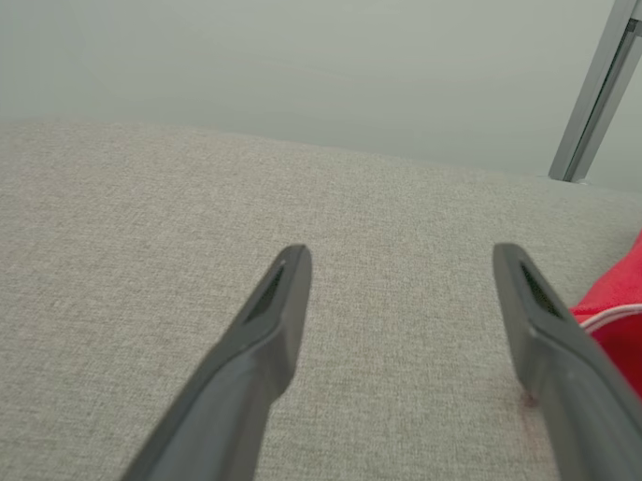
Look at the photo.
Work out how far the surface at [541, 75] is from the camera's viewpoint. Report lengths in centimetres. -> 59.3cm.
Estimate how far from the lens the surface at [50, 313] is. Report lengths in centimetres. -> 22.8cm.
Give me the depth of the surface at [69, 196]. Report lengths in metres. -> 0.310m.
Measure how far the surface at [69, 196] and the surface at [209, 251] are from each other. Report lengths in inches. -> 4.2in.
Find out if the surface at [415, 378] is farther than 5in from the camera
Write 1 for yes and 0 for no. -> 1
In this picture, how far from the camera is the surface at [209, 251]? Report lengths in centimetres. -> 26.6cm.
